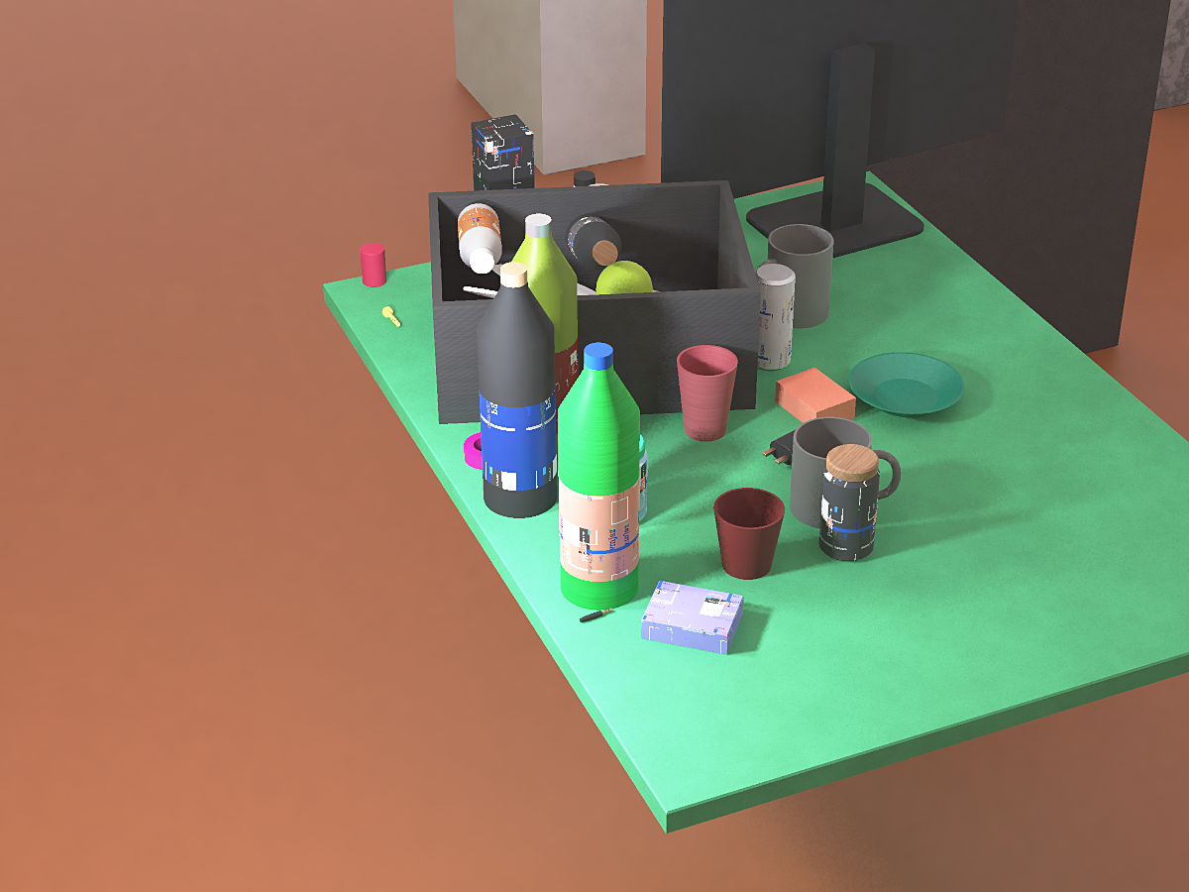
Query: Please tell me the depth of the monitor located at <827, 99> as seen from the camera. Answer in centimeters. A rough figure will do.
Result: 300 cm
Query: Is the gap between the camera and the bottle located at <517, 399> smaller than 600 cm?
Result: yep
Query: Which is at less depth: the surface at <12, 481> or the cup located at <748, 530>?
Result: the cup located at <748, 530>
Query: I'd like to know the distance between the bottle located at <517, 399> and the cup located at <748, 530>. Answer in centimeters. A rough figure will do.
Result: 30 cm
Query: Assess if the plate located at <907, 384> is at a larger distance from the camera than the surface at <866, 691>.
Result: yep
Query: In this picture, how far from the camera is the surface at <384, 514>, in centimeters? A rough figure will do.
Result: 376 cm
